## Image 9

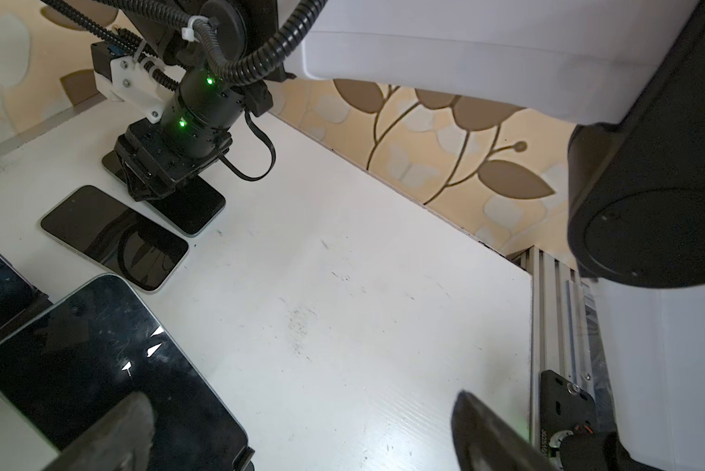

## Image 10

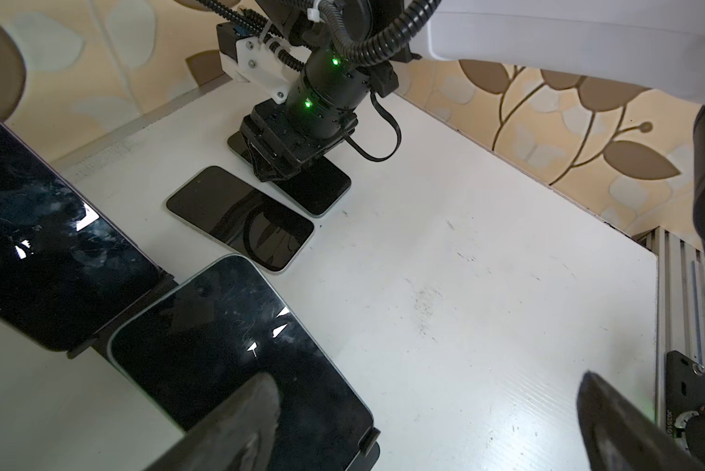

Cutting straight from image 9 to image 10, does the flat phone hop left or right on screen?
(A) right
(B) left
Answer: A
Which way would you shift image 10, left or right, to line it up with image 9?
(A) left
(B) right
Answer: A
